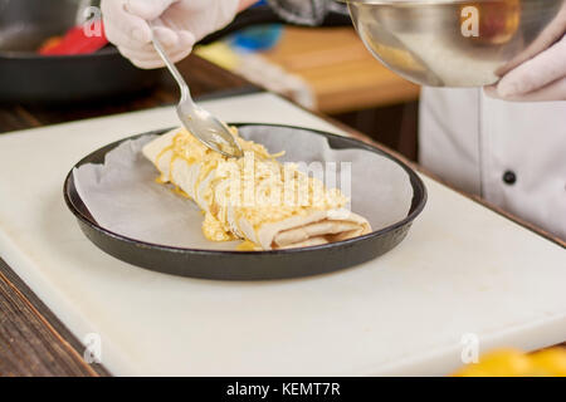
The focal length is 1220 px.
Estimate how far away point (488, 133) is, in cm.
106.2
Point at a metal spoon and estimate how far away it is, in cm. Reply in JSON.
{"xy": [199, 114], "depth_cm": 94.6}
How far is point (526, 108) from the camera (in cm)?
102.4
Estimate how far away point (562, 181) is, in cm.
100.3
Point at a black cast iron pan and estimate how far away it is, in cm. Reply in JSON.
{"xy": [248, 259], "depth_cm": 79.1}
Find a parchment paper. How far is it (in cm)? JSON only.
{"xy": [181, 216], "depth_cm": 90.4}
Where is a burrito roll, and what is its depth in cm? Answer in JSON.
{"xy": [252, 194], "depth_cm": 85.7}
